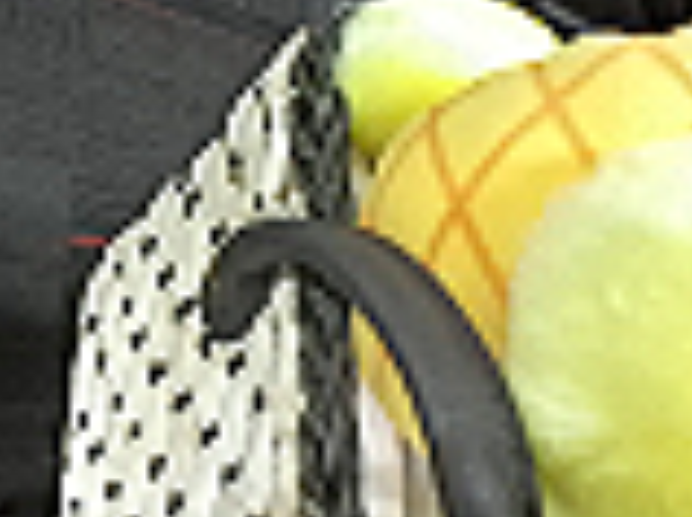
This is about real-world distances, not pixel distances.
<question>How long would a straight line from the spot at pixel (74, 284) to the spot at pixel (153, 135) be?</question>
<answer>21.1 centimeters</answer>
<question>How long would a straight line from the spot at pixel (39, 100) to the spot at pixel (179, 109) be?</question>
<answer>17.3 centimeters</answer>
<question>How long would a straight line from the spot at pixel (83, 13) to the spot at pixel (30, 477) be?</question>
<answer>52.9 centimeters</answer>
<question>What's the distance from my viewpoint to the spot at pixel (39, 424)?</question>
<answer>77.6 centimeters</answer>
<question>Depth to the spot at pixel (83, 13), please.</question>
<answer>91.4 centimeters</answer>
